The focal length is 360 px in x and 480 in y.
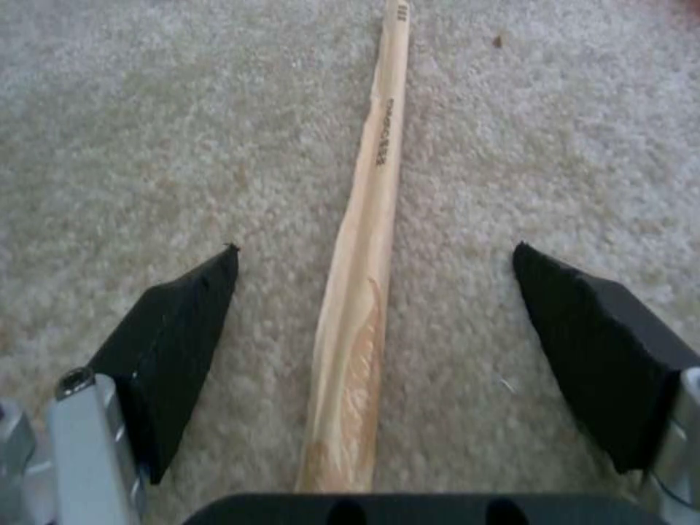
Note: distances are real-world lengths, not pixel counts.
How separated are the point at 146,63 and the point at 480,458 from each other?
0.252 meters

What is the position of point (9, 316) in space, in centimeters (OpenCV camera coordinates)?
(-12.4, 1.4, 12.6)

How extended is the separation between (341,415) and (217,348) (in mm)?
50

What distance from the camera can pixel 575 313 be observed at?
0.095 metres

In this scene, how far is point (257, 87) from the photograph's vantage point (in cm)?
20.4

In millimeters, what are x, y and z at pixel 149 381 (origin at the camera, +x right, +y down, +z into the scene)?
(-43, 19, 74)

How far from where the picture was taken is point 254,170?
0.162 m

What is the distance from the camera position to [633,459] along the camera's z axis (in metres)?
0.078

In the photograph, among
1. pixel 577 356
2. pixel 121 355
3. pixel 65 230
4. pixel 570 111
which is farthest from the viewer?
pixel 570 111

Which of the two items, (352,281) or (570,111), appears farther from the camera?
(570,111)

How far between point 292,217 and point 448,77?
11.6cm

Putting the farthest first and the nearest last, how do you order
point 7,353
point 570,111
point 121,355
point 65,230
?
1. point 570,111
2. point 65,230
3. point 7,353
4. point 121,355

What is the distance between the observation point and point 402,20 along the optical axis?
20.5cm

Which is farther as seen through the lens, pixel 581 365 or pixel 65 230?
pixel 65 230

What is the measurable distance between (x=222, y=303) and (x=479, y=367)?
8.1 cm

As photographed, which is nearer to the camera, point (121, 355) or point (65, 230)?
point (121, 355)

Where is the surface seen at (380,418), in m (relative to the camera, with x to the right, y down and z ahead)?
(0.008, 0.032, 0.099)

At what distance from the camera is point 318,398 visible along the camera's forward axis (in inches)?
3.64

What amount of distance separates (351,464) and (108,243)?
0.402 feet

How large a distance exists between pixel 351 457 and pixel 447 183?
9.9 centimetres

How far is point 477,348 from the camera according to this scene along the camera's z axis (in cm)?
11.0

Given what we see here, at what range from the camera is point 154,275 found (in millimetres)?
132

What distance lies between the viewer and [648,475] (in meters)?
0.075
